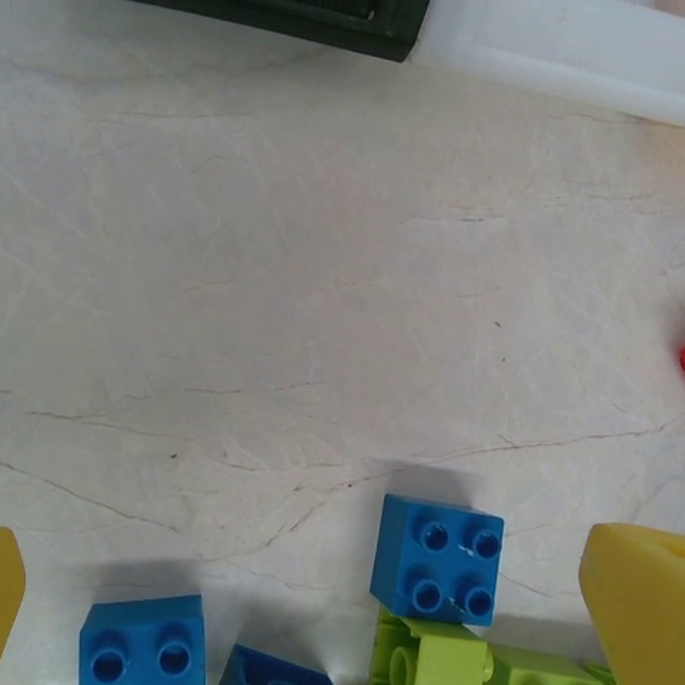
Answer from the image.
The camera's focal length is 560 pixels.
The 3D distance between the blue lego located at (438, 550) and the blue brick located at (254, 662) comes to 5.9 centimeters.
The blue lego located at (438, 550) is approximately 3.6 centimeters in width.
